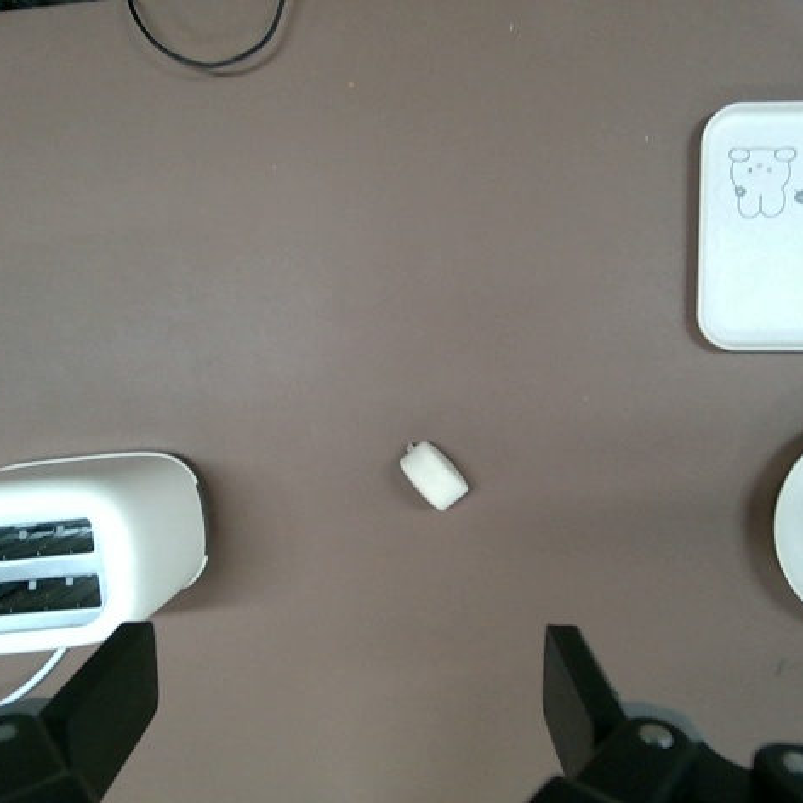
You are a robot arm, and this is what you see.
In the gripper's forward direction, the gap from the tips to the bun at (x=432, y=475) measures 43 cm.
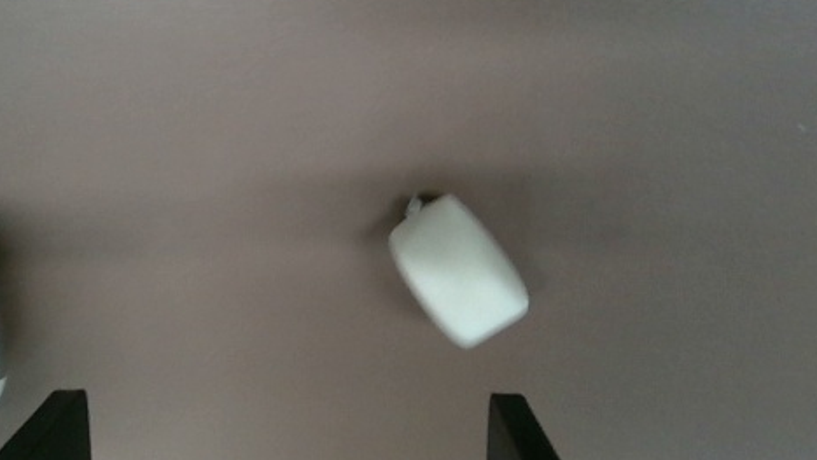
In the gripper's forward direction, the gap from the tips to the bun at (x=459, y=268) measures 12 cm.
